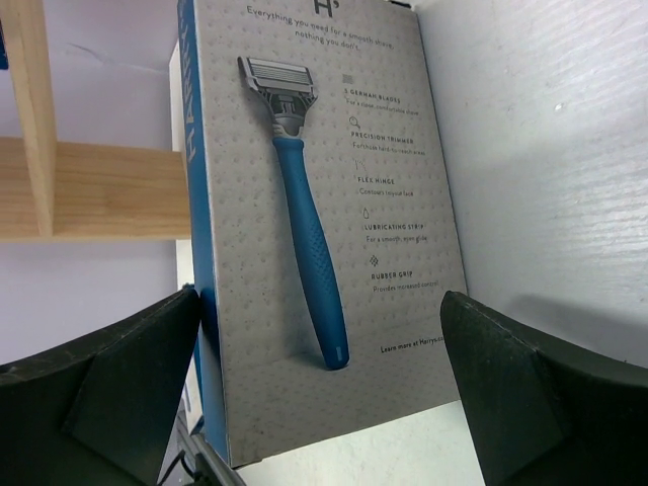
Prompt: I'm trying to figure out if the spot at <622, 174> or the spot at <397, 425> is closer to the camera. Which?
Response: The spot at <622, 174>.

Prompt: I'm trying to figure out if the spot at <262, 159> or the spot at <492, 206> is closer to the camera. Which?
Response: The spot at <262, 159>.

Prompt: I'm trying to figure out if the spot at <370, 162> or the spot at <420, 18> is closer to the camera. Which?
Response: The spot at <370, 162>.

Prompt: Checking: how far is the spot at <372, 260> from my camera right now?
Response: 159 millimetres.

